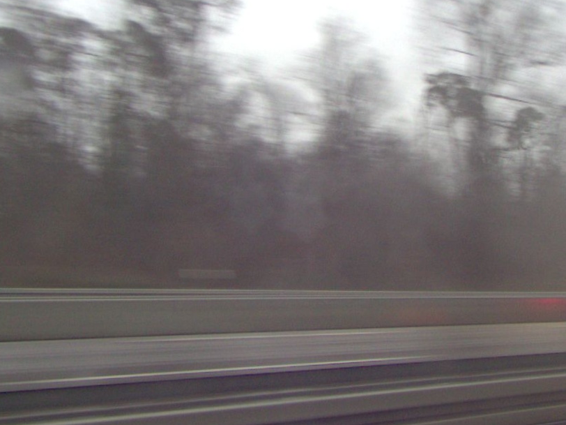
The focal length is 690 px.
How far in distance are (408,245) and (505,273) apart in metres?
10.8

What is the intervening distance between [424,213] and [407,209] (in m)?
1.11

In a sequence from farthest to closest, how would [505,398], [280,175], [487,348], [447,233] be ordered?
[280,175] > [447,233] > [487,348] > [505,398]

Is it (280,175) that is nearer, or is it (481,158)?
(481,158)

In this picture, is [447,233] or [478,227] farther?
[478,227]

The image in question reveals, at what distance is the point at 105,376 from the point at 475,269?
37.4 meters

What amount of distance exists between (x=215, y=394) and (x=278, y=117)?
188 feet

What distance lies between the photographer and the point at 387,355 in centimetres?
434

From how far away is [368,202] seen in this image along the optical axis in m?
35.1

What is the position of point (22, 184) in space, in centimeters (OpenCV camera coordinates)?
(-1450, -148, 3895)

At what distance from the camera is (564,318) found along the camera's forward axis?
492 cm

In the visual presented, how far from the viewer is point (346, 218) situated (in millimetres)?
34732

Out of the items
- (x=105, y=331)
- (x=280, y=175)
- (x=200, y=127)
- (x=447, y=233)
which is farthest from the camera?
(x=280, y=175)

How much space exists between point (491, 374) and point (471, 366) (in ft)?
0.72

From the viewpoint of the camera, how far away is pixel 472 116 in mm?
44108

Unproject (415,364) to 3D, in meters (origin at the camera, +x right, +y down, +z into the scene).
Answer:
(0.97, 1.07, 4.97)

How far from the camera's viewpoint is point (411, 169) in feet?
119

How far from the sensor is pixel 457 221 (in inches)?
1495

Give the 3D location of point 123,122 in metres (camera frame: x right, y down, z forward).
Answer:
(-11.60, -6.26, 51.07)

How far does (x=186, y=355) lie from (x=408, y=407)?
1341 millimetres

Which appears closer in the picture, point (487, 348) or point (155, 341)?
point (155, 341)

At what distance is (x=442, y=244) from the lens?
124 ft

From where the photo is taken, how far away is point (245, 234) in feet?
109
